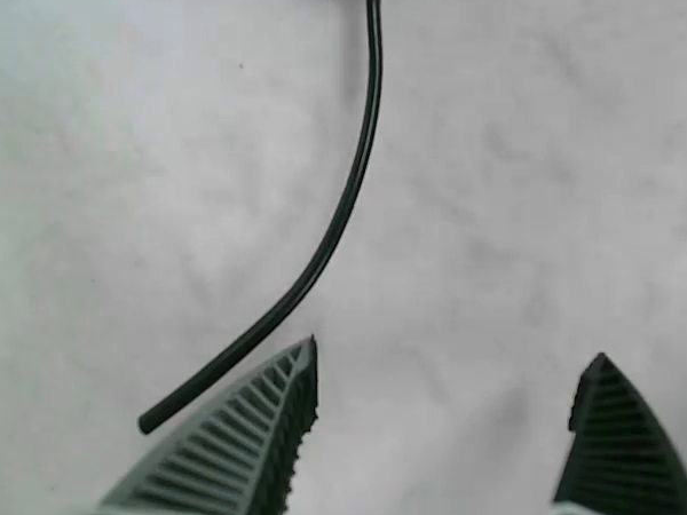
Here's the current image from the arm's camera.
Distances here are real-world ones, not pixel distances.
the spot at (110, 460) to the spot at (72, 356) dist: 0.035m.
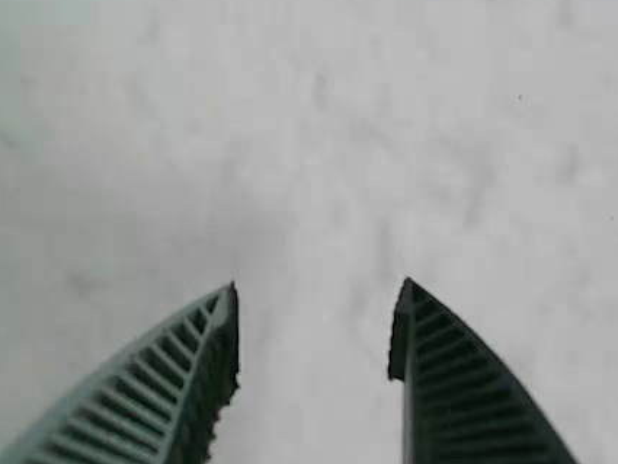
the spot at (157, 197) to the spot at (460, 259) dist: 0.082m.
